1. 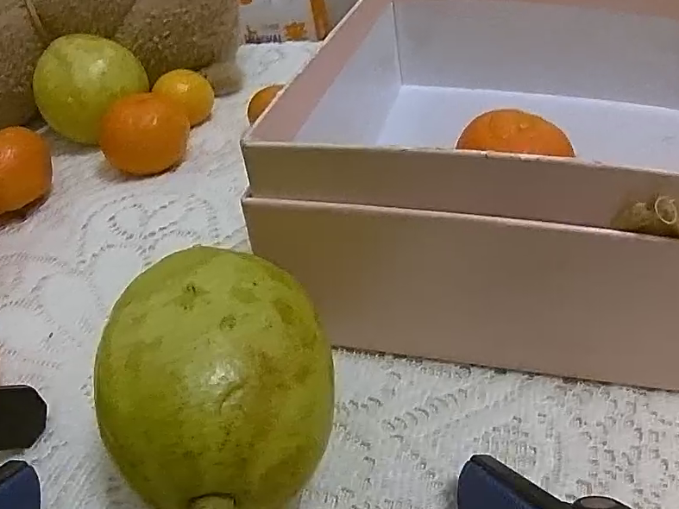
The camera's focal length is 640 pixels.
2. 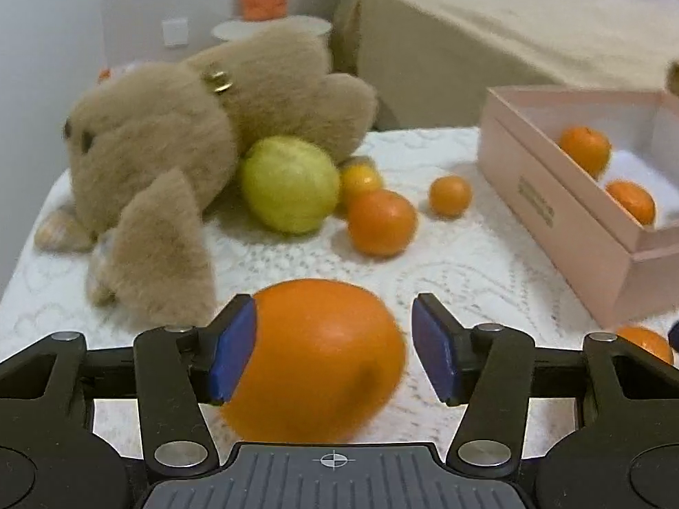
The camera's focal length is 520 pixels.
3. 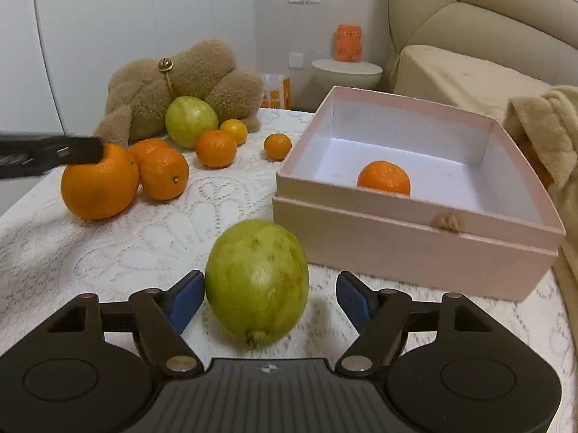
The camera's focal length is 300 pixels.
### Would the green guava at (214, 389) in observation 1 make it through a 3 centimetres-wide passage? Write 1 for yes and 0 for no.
0

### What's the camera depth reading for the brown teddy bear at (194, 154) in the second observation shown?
It's roughly 29.1 centimetres from the lens.

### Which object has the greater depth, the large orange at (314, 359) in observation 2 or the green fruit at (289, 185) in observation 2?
Looks like the green fruit.

